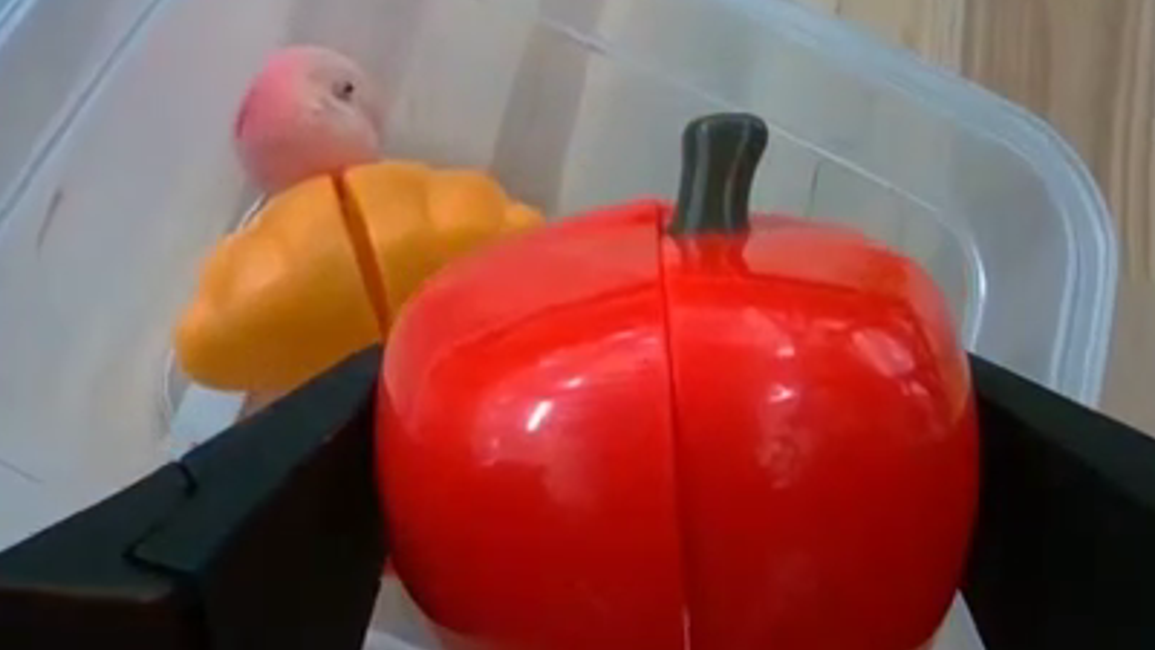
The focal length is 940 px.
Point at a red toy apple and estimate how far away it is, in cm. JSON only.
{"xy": [680, 423], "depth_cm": 6.9}
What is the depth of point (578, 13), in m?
0.242
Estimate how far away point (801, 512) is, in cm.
6.9
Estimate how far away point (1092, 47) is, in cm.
27.4
